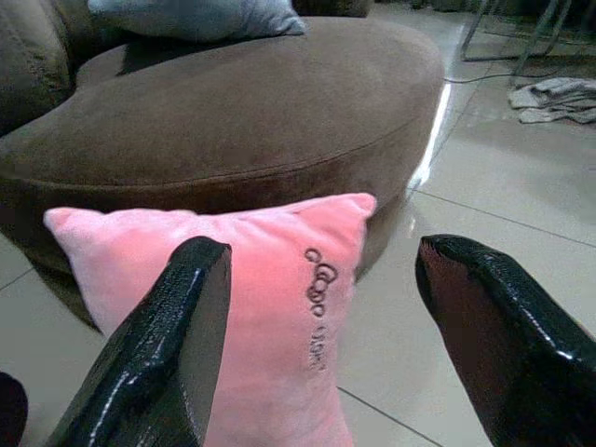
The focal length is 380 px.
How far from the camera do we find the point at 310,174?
410mm

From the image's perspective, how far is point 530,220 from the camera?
860 millimetres

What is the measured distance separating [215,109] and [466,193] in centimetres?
75.2

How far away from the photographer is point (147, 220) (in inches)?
11.91

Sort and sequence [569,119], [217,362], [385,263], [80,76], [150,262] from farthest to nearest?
[569,119], [385,263], [80,76], [150,262], [217,362]

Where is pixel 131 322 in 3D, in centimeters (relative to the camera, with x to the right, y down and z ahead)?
(-2.8, 1.7, 6.4)

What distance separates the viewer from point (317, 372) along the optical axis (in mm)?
346

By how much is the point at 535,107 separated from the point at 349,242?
1.33 m

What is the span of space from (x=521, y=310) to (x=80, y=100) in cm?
45.5

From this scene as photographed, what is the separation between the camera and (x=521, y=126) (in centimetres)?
124.4

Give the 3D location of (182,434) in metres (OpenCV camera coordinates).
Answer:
(-0.020, 0.037, 0.065)

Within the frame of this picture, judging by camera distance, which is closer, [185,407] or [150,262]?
[185,407]

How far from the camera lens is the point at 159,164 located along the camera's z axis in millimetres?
353

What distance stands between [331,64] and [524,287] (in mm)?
448

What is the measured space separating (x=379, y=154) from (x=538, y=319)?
426mm

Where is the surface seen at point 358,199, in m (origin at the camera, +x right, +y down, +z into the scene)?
(0.053, -0.018, 0.328)

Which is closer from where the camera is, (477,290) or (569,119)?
(477,290)

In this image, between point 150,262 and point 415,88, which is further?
point 415,88

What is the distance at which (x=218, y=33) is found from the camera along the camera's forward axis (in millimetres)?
500

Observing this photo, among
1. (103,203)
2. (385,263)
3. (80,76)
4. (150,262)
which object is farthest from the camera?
(385,263)

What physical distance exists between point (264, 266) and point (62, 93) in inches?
14.01

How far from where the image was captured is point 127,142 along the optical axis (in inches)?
14.11

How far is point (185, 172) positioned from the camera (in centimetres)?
35.5
